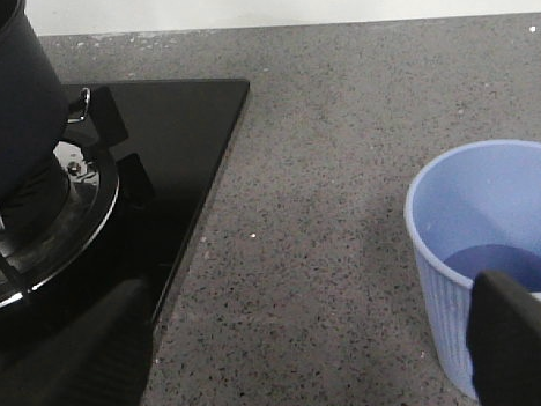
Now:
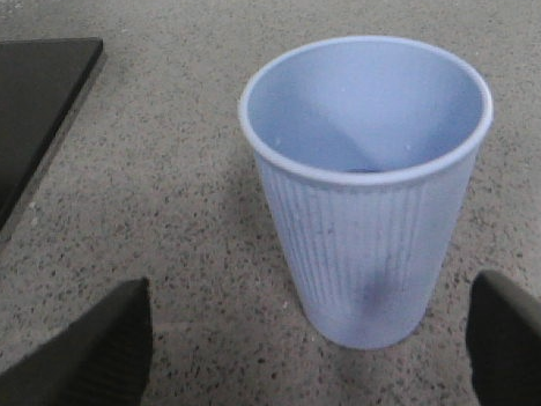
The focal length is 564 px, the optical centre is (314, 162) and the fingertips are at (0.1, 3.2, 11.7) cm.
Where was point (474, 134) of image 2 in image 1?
out of view
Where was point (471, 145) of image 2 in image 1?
out of view
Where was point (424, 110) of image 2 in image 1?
out of view
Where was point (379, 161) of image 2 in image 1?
[516, 241]
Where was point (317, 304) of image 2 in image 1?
[454, 365]
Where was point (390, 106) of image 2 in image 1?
[531, 200]
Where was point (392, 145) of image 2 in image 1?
[530, 231]
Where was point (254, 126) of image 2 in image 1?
[414, 217]
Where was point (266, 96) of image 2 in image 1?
[427, 190]
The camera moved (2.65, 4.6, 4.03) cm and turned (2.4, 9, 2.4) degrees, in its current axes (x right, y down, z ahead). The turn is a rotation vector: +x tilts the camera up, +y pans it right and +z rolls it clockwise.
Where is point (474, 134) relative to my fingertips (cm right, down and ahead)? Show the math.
In image 1: out of view, so can't triangulate
Estimated depth ~ 16.6 cm
Right of the camera = (x - centre x) * depth / focal length = (474 - 314) * 16.6 / 564 = 4.7 cm
Down from the camera = (y - centre y) * depth / focal length = (134 - 162) * 16.6 / 564 = -0.8 cm
From the fingertips = (right, down, depth) - fingertips = (4.7, -0.8, 16.6) - (0.1, 3.2, 11.7) = (4.6, -4.0, 4.9) cm
Is that point where the fingertips would close? no
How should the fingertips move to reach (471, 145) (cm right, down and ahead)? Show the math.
In image 1: out of view, so can't triangulate
Estimated depth ~ 16.3 cm
Right of the camera = (x - centre x) * depth / focal length = (471 - 314) * 16.3 / 564 = 4.5 cm
Down from the camera = (y - centre y) * depth / focal length = (145 - 162) * 16.3 / 564 = -0.5 cm
From the fingertips = (right, down, depth) - fingertips = (4.5, -0.5, 16.3) - (0.1, 3.2, 11.7) = (4.4, -3.7, 4.6) cm
Is that point where the fingertips would close? no
